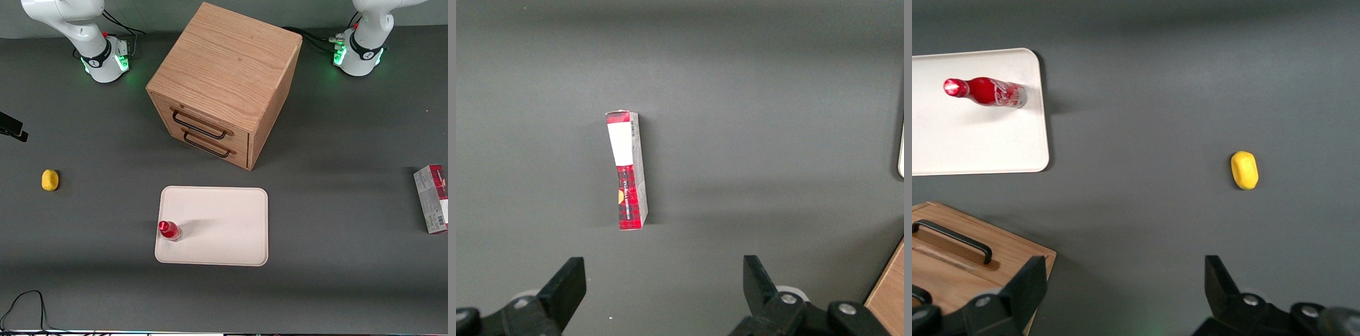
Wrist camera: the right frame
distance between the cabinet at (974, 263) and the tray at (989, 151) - 24.9 centimeters
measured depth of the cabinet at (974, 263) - 50.3 centimeters
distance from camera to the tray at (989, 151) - 61.7 centimeters
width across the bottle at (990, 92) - 4.9 centimeters
